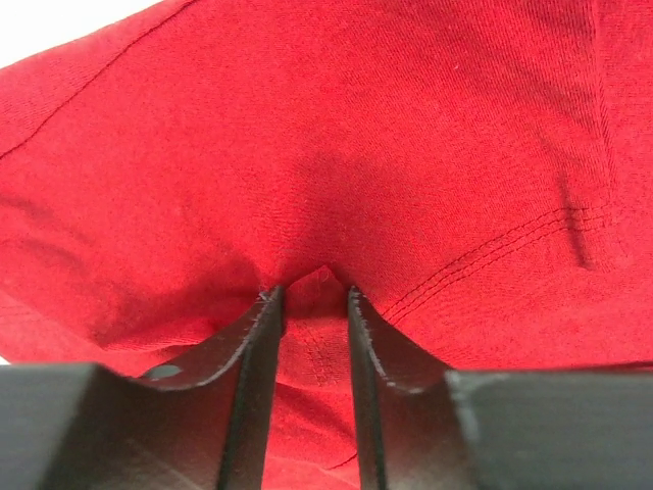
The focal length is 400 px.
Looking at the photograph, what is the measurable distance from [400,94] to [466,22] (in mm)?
24

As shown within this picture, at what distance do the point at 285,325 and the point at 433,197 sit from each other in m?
0.070

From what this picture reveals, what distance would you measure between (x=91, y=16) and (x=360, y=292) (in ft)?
0.391

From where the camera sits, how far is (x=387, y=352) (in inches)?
3.35

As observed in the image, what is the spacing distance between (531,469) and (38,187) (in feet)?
0.575

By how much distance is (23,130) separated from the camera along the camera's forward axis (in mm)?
138

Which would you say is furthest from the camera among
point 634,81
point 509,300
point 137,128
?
point 509,300

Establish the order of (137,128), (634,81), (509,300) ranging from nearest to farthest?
1. (634,81)
2. (137,128)
3. (509,300)

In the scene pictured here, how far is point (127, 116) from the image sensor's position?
12.9cm

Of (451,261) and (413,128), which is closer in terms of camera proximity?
(413,128)

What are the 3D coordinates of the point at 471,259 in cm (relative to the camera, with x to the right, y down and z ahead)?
(4.9, 0.4, 14.1)

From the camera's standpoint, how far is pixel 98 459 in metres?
0.036

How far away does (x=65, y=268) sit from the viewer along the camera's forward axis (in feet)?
0.521

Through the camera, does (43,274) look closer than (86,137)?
No

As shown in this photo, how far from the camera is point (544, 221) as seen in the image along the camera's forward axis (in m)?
0.130

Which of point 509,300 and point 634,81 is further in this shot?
point 509,300

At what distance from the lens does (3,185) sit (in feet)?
0.484

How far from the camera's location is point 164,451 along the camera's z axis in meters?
0.048

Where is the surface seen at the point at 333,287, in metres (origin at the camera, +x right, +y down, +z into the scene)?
(0.000, 0.014, 0.145)

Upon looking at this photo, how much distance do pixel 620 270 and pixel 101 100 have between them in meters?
0.187

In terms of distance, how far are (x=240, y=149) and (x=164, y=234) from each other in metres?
0.047

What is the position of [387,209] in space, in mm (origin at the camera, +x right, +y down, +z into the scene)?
(18, -13, 136)

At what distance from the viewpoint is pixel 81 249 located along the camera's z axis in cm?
15.6
